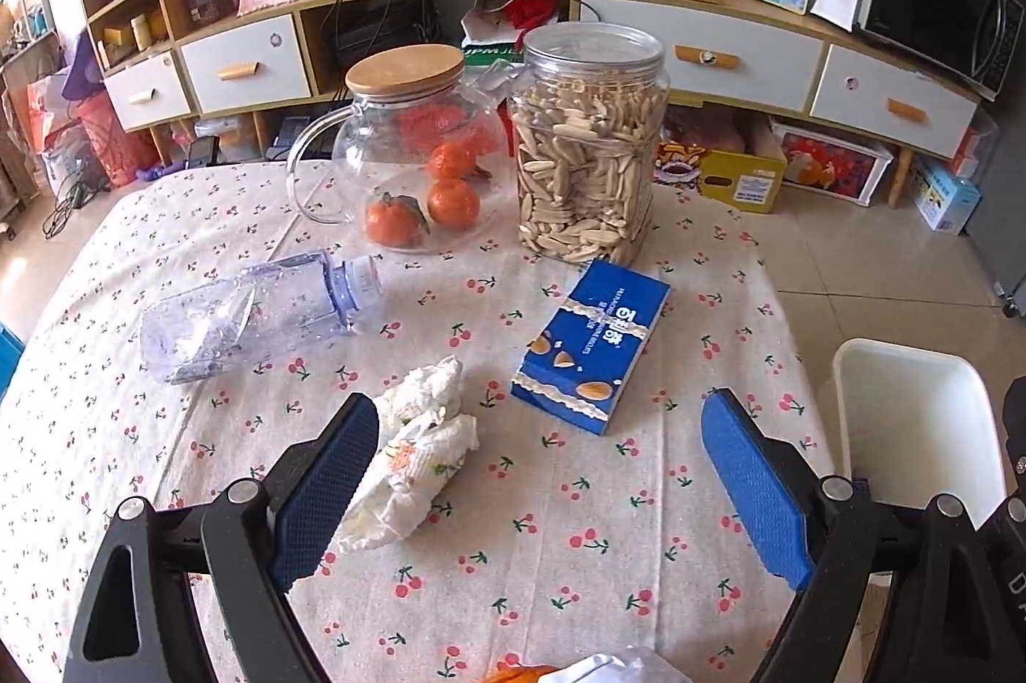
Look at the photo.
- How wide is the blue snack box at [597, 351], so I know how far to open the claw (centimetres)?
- 5.6 centimetres
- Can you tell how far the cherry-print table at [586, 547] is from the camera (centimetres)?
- 19.3 centimetres
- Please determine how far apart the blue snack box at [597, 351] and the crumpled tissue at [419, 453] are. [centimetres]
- 11.2 centimetres
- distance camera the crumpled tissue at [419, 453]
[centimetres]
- 20.1 centimetres
